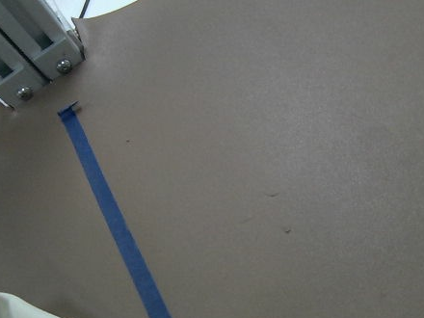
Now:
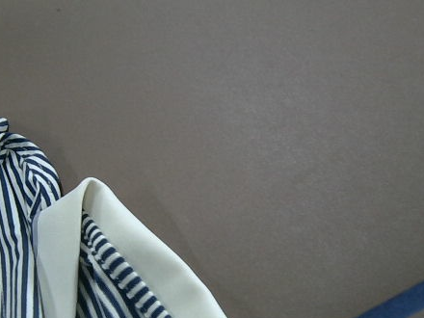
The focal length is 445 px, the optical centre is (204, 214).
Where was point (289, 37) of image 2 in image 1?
out of view
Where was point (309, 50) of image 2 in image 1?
out of view
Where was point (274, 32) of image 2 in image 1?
out of view
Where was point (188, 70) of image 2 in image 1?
out of view
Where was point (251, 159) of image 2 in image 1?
out of view
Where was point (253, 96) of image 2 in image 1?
out of view
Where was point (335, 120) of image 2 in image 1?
out of view
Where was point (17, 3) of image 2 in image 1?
out of view
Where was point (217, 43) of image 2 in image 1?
out of view
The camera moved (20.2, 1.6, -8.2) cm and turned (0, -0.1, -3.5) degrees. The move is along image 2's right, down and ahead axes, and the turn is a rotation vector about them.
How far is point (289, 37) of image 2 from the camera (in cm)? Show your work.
Same point in image 1: out of view, so can't triangulate
Depth: about 27.2 cm
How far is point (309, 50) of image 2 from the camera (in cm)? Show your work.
Same point in image 1: out of view, so can't triangulate
Depth: about 26.3 cm
